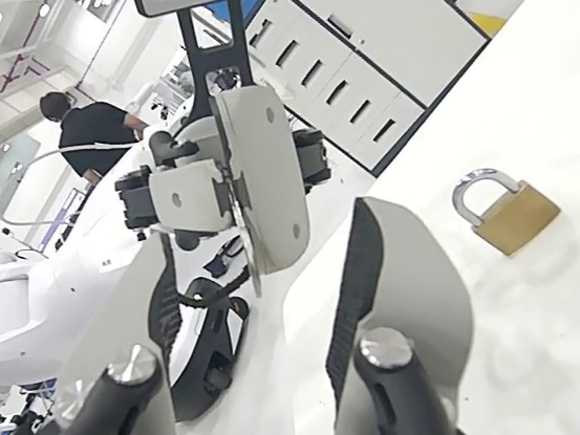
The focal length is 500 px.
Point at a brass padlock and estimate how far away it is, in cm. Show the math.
Pixel: (522, 211)
Edge pixels: (479, 236), (521, 181)
Size in pixels = √((521 - 479)² + (236 - 181)²) = 69 px
Physical size ≈ 4.1 cm
Depth = focal length · physical size / size in pixels = 500 · 4.1 / 69 = 29.7 cm
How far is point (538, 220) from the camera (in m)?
0.311
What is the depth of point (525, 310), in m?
0.291
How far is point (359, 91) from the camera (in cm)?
198.2
